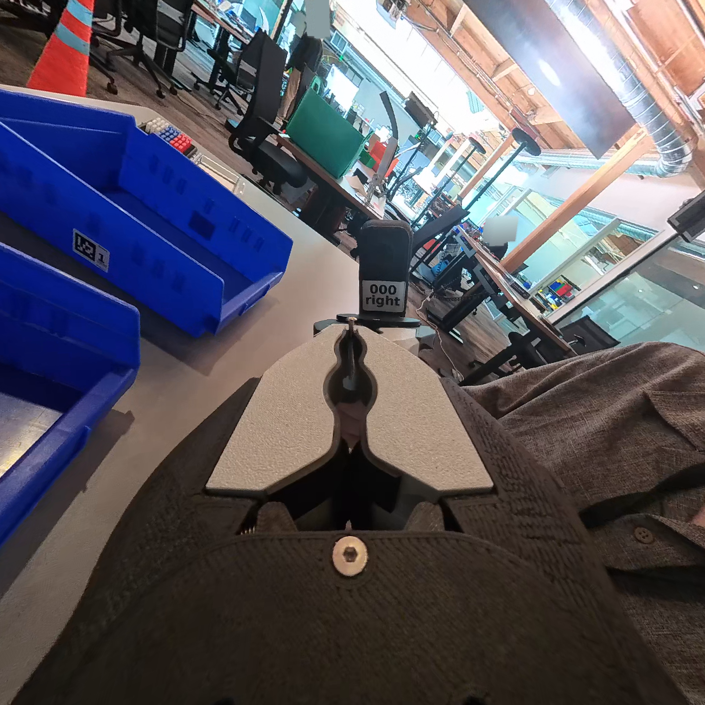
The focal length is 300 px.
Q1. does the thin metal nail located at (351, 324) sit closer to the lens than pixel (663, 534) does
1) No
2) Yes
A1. 2) Yes

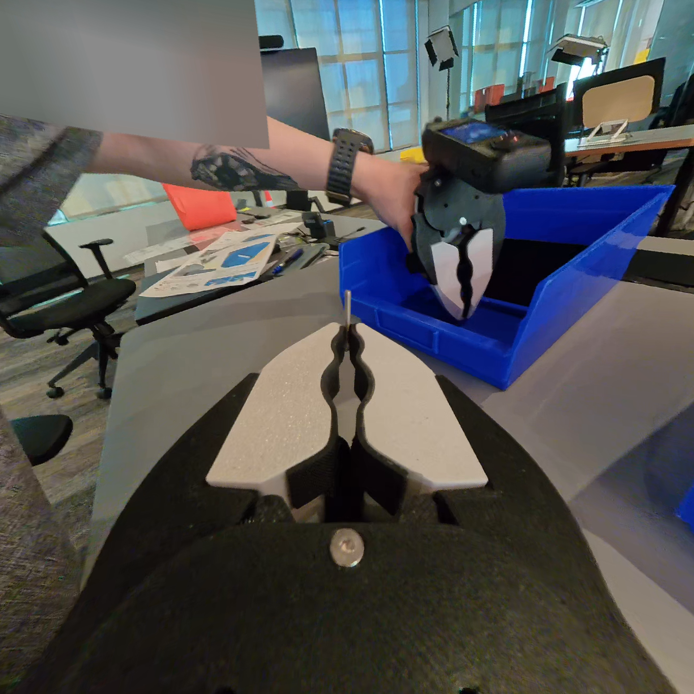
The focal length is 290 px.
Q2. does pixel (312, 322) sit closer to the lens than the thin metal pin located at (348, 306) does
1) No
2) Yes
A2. 1) No

